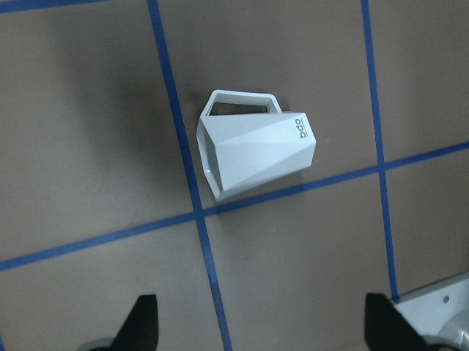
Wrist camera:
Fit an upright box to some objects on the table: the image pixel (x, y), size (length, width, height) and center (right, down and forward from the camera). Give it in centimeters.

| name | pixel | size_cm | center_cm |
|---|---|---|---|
| white plastic holder | [239, 153] | [10.7, 9.9, 7.7] | [1.9, -4.1, 34.4] |

